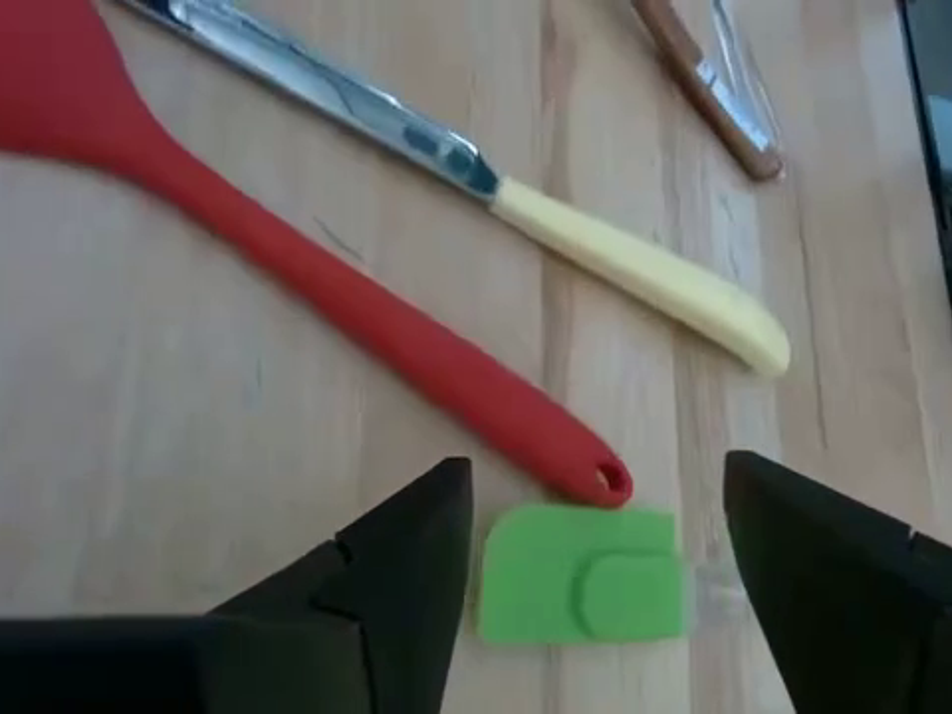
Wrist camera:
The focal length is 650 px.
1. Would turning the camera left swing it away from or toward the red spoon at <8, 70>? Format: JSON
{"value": "toward"}
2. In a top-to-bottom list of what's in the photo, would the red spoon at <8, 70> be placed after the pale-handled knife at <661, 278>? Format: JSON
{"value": "no"}
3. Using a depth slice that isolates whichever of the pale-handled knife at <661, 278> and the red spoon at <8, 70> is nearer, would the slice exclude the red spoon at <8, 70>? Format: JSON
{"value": "no"}
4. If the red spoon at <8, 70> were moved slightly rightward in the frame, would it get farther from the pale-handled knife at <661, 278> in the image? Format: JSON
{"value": "no"}
